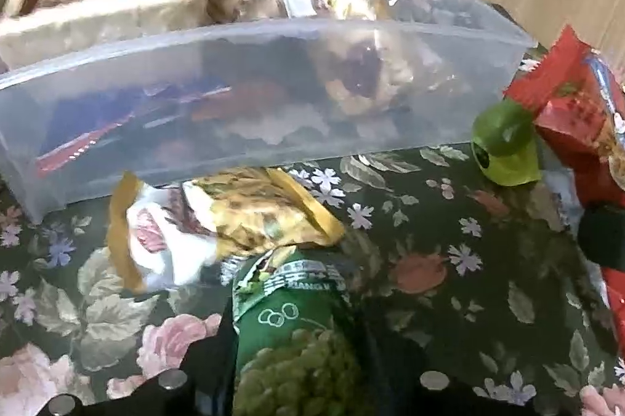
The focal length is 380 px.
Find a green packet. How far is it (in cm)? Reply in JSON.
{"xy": [299, 378], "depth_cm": 8.1}
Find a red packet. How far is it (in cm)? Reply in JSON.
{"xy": [607, 169], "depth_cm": 7.5}
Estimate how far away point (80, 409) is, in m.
0.061
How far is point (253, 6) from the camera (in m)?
0.128
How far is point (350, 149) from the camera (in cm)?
17.8
